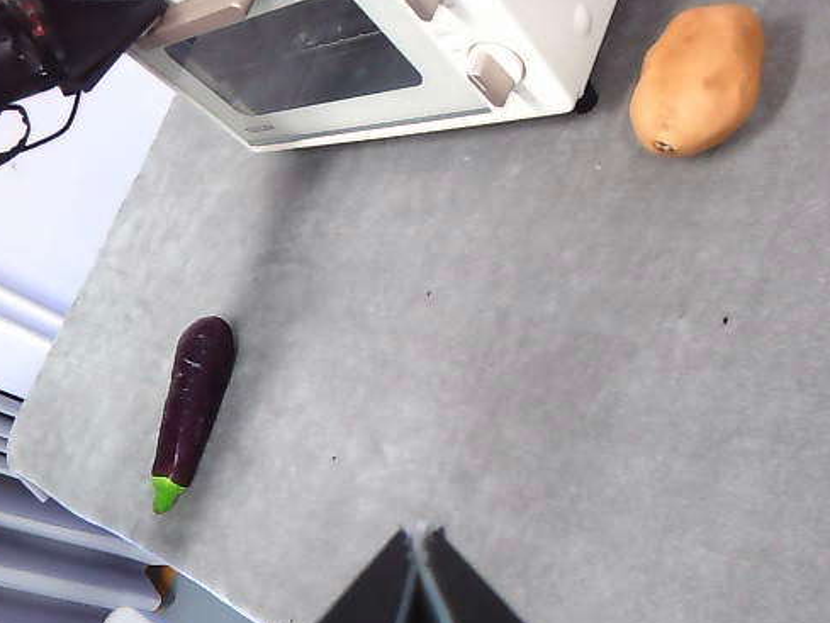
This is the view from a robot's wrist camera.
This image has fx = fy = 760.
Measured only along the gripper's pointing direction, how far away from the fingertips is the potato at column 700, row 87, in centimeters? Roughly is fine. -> 33 centimeters.
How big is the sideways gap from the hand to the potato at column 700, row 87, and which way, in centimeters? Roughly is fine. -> Right by 15 centimeters.
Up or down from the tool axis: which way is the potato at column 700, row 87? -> Up.
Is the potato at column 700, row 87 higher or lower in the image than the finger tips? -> Higher.
